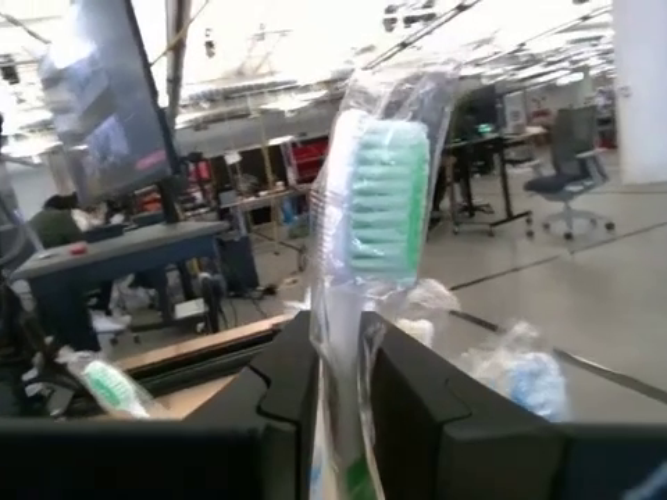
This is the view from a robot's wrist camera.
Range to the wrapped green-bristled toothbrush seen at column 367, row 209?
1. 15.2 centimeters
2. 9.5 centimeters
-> 2
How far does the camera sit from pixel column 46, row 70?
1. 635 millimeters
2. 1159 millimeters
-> 2
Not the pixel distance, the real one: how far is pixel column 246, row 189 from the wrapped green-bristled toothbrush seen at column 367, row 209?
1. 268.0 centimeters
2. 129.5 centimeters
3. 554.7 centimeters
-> 3
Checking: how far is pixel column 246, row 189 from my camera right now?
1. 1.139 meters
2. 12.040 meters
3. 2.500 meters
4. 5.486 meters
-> 4
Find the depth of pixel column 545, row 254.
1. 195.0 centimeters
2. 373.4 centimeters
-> 2
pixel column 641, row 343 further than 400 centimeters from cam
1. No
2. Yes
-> 1
